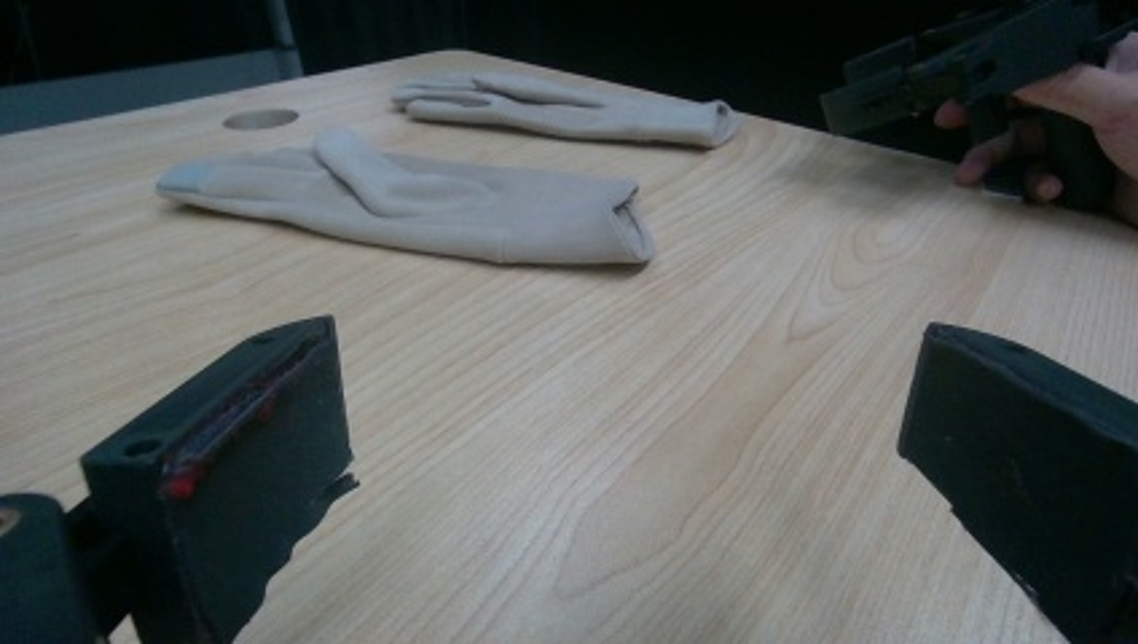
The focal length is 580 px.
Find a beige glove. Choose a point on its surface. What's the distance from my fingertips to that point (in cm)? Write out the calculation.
Where the fingertips would meet: pixel (618, 361), depth ≈ 11.4 cm
Beige glove: pixel (538, 105), depth ≈ 40.0 cm
Ahead = object depth - fingertip depth = 40.0 - 11.4 = 28.6 cm
Right of the fingertips ≈ -3.1 cm
Down from the fingertips ≈ -15.6 cm
Distance = √(ahead² + right² + down²) = √(28.6² + (-3.1)² + (-15.6)²) = 32.7 cm
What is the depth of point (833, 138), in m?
0.393
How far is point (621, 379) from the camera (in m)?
0.196
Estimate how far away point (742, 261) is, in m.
0.259
